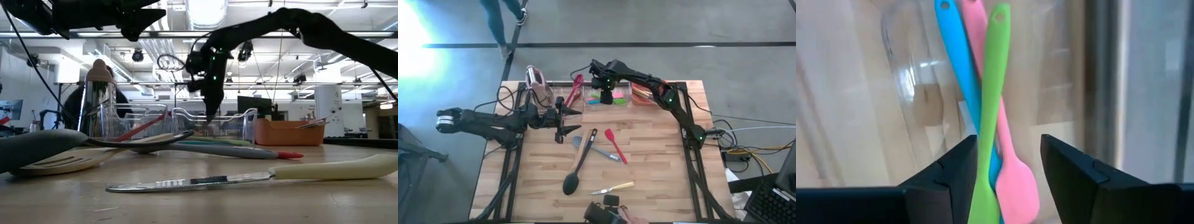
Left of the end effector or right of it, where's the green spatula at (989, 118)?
left

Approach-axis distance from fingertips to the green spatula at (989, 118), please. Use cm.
5.5 centimetres

